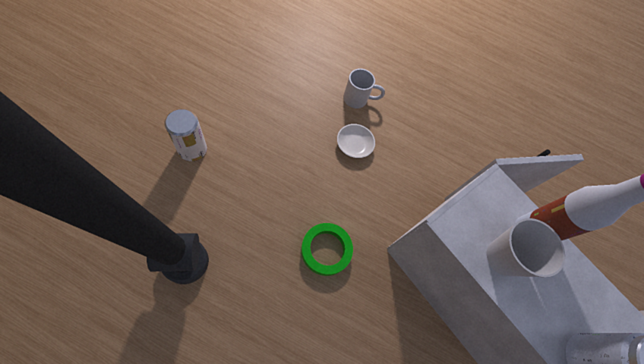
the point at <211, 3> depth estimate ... 101.6cm.
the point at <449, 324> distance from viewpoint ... 72.5cm.
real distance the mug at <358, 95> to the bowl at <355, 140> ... 11.7cm.
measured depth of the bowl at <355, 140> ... 88.9cm.
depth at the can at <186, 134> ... 70.3cm.
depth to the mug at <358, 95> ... 88.4cm.
